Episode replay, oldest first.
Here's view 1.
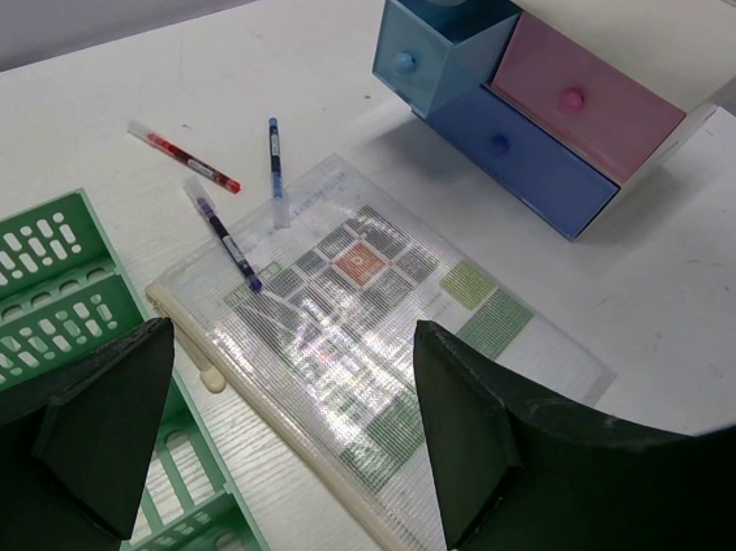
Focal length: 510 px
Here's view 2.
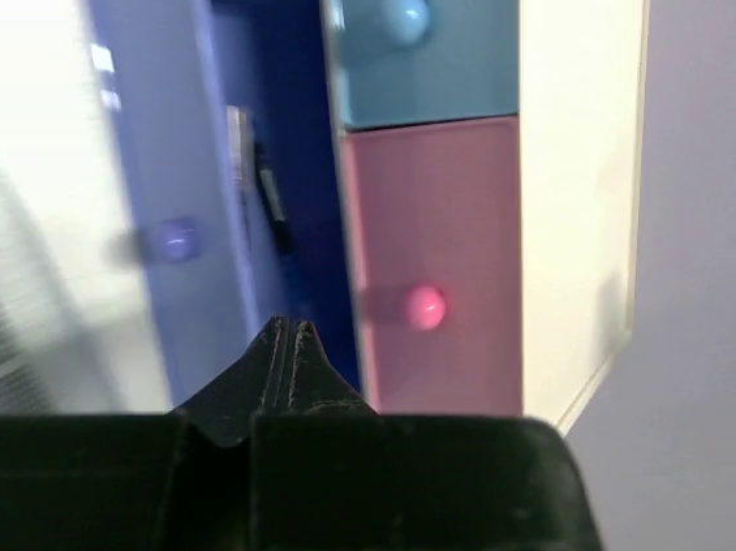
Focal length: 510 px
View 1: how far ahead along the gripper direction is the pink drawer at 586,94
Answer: I'd say 29.3 cm.
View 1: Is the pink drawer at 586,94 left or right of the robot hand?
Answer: right
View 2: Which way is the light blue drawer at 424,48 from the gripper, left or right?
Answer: Looks like right.
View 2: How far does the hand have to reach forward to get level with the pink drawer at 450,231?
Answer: 5.2 cm forward.
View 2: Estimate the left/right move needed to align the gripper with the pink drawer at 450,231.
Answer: Something like 5.7 cm right.
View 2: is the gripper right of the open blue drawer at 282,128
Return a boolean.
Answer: true
